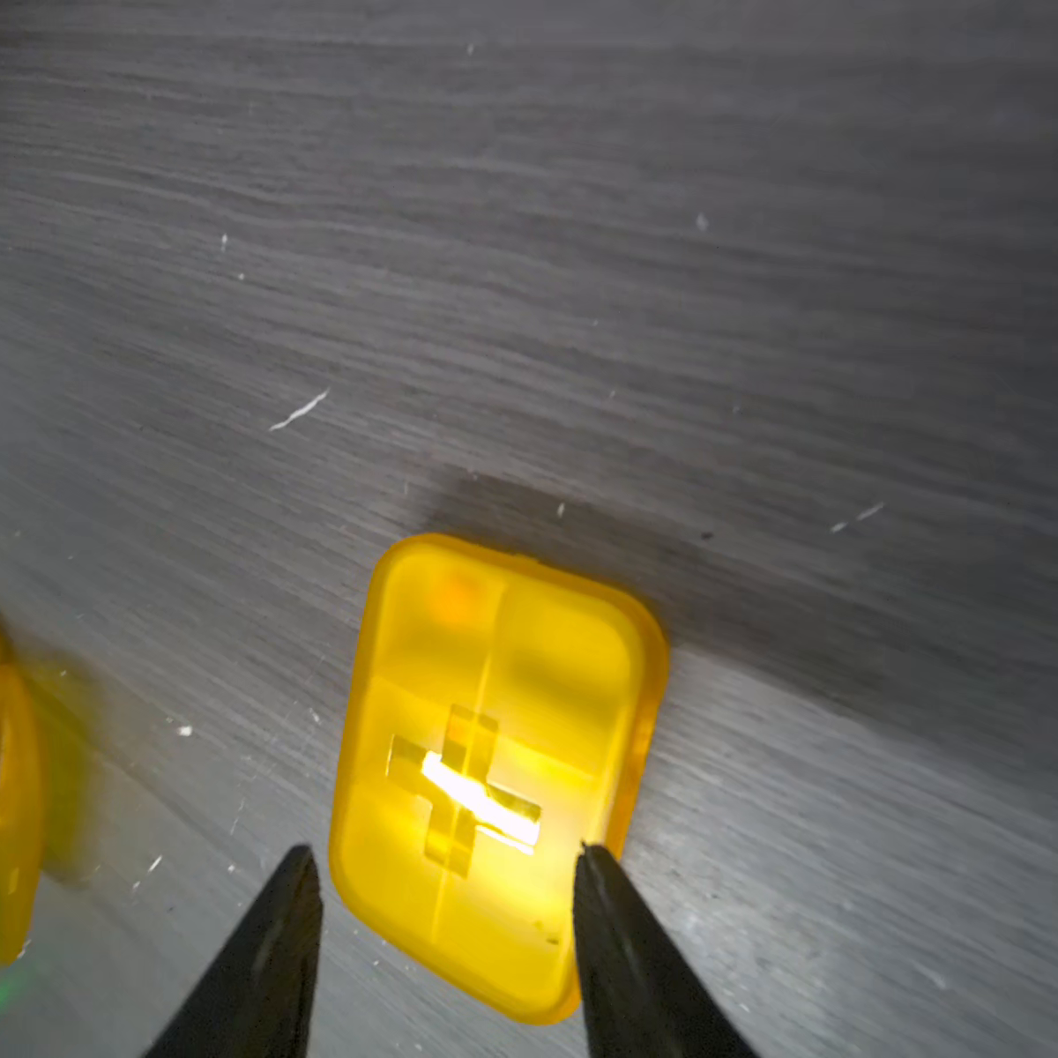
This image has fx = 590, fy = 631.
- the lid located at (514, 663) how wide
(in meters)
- roughly 0.069m
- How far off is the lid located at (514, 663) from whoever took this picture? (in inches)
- roughly 5.0in
